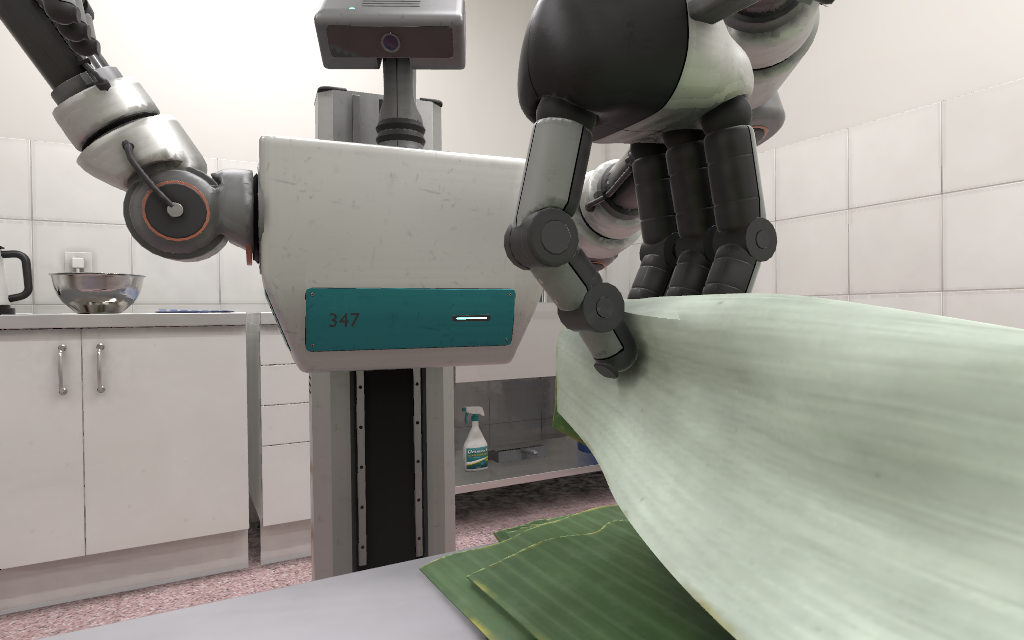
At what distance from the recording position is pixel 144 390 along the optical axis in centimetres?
188.5

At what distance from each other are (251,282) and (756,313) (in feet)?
8.622

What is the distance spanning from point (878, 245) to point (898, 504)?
2278 millimetres

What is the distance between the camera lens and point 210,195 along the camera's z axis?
675 mm

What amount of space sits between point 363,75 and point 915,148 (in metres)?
2.194

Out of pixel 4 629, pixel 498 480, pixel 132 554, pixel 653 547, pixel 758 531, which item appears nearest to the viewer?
pixel 758 531

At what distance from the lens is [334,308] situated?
716mm

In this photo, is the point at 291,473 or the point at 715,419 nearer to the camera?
the point at 715,419

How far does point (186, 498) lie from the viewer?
1.941 metres

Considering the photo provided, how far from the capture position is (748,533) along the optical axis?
166mm

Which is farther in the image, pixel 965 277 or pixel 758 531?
pixel 965 277

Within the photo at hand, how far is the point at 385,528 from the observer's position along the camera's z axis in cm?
93.2

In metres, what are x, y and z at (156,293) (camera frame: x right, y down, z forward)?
(-1.383, -0.103, 2.377)

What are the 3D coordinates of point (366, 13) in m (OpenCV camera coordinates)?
(-0.175, -0.368, 0.734)

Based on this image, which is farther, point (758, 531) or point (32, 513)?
point (32, 513)

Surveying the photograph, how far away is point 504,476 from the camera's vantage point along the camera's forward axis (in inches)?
97.03

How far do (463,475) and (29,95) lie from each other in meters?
2.121

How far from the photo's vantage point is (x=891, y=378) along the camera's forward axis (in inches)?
5.65

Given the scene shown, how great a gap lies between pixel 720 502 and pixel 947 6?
2.357 meters

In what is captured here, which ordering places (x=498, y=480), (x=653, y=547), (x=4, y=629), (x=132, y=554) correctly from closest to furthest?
(x=653, y=547) → (x=4, y=629) → (x=132, y=554) → (x=498, y=480)

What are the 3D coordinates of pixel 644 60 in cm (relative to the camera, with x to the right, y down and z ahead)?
(4.6, -9.1, 21.3)

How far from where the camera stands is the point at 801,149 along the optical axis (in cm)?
232.9

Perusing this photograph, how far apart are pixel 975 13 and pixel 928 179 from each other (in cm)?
48.4
